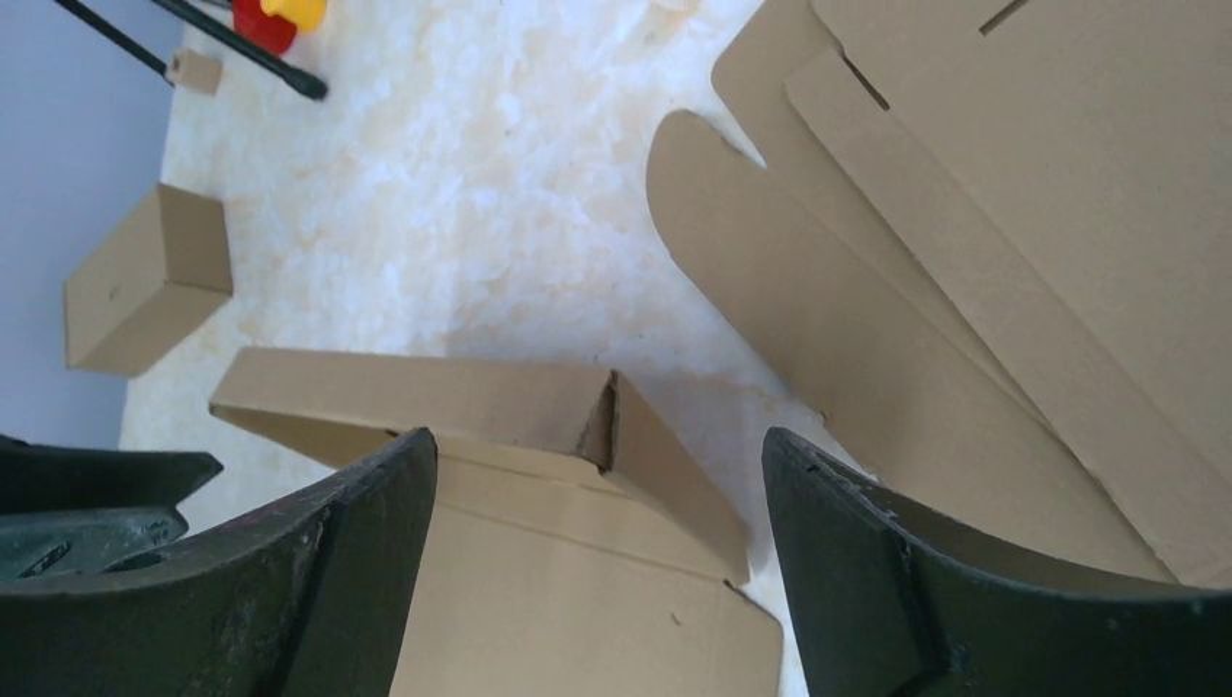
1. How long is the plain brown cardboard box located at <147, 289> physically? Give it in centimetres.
About 19.9 cm
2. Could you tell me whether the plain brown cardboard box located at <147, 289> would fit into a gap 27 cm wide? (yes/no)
Yes
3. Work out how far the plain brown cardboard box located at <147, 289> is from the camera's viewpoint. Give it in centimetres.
About 49.3 cm
